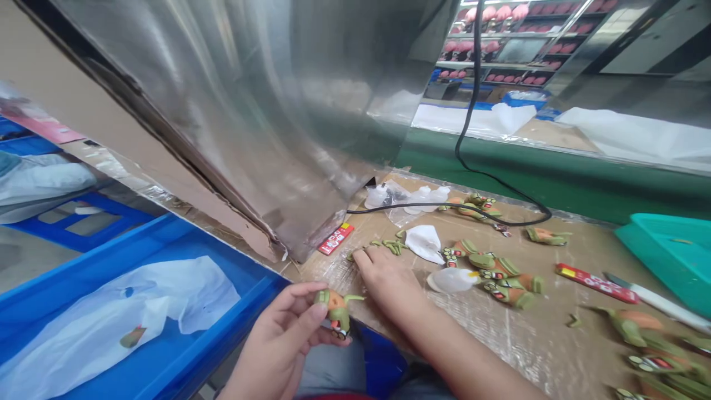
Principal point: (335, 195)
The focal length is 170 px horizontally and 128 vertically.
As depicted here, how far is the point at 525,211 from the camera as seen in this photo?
392 mm

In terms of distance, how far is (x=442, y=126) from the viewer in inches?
27.93

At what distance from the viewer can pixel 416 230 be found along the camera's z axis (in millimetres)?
336

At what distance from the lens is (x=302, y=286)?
19.6 centimetres

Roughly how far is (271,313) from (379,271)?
0.135 meters

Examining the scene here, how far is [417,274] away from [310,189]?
0.304 m

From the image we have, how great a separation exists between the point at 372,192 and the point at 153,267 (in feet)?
2.151

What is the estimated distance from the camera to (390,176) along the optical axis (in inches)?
18.73

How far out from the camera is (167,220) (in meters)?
0.531

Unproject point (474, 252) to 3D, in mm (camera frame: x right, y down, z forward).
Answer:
(237, 130, 297)

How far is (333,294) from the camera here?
0.184 metres

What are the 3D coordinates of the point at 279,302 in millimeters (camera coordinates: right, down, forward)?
(-60, 150, 183)

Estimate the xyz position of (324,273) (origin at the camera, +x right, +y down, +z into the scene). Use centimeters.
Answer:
(-1.9, 17.2, 29.0)

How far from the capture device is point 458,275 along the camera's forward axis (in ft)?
0.717

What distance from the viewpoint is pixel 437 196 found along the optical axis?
34.3 cm

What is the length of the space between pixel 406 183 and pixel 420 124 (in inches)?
18.91
